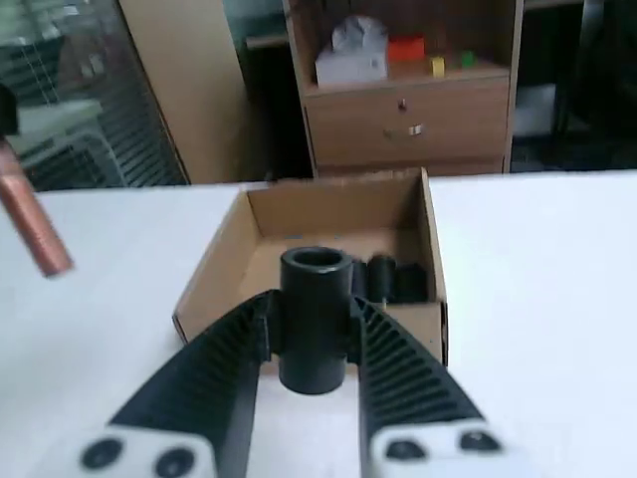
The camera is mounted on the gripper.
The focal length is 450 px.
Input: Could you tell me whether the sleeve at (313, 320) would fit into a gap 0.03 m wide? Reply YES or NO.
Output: YES
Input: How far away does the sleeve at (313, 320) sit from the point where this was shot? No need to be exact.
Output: Its depth is about 12 cm.
